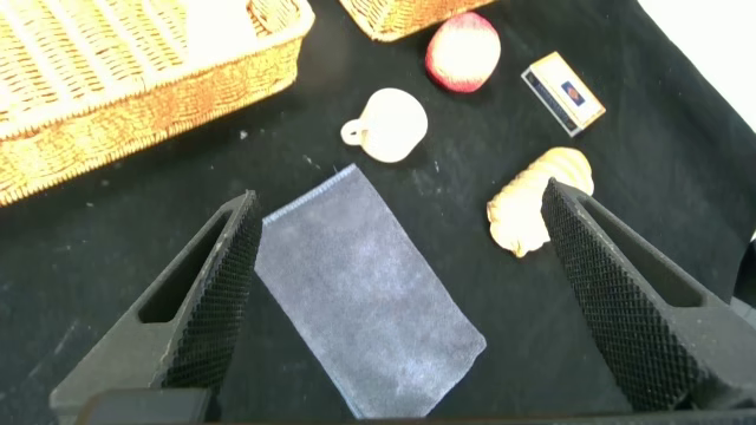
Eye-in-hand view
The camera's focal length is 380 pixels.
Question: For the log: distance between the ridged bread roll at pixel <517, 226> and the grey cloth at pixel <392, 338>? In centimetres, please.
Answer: Around 15.3 cm

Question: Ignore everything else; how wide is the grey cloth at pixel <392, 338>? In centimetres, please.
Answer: Around 11.2 cm

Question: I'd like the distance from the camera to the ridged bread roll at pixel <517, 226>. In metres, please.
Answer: Around 0.338 m

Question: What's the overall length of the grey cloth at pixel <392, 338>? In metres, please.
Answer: Around 0.178 m

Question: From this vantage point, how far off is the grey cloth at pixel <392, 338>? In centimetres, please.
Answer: Around 27.4 cm

